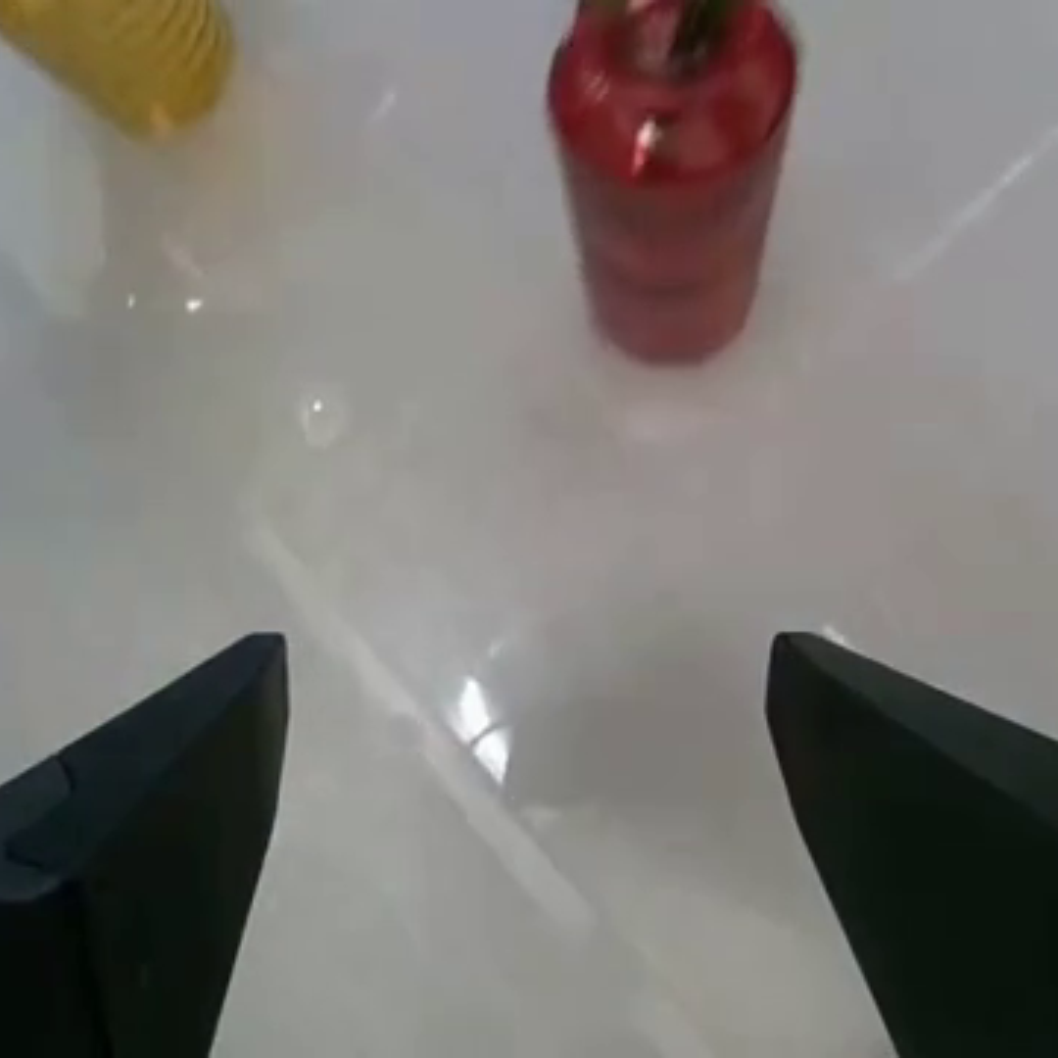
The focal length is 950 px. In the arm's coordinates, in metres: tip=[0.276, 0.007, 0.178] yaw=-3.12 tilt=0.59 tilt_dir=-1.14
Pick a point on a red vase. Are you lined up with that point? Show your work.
Red vase: at (665, 121)
Going straight down, the gripper lands at: (663, 691)
Offset right in the picture ≈ 0.012 m
Offset up in the picture ≈ 0.110 m
Picture right, in the arm's axes = (cos(yaw), sin(yaw)) = (cos(-3.12), sin(-3.12)) = (-1.000, -0.022)
Picture up, in the arm's axes = (-sin(yaw), cos(yaw)) = (0.022, -1.000)
Move = offset right · picture right + offset up · picture up = 0.012 · (-1.000, -0.022) + 0.110 · (0.022, -1.000) = (-0.010, -0.110) m
Goal = tip + move = (0.276, 0.007) + (-0.010, -0.110) = (0.266, -0.103) m
Distance to move = √((-0.010)² + (-0.110)²) = 0.110 m
Lined up (within 0.02 m)? 0.110 ≥ 0.02, so no
